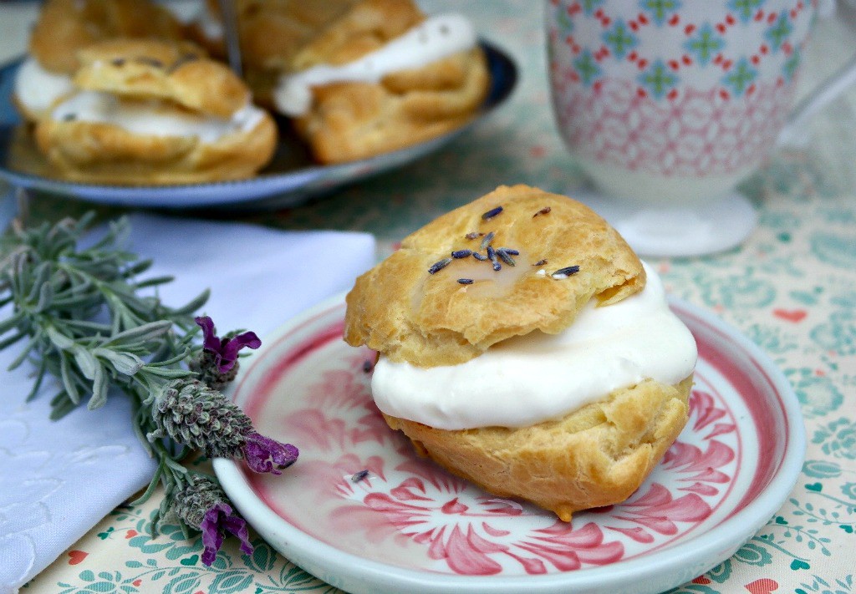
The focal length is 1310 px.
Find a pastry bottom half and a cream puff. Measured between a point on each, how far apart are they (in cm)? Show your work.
Pastry bottom half: at (566, 449), depth ≈ 30.5 cm
Cream puff: at (527, 350), depth ≈ 31.6 cm
Gap in the image plane ≈ 2.4 cm
Depth gap = 31.6 − 30.5 = 1.1 cm
Total distance = √(gap in the image plane² + depth gap²) = √(2.4² + 1.1²) = 2.6 cm
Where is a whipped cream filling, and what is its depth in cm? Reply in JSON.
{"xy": [546, 368], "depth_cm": 31.1}
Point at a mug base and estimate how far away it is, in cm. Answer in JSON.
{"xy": [676, 224], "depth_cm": 47.8}
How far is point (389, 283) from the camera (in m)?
0.336
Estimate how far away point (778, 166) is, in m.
0.551
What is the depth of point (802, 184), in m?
0.531
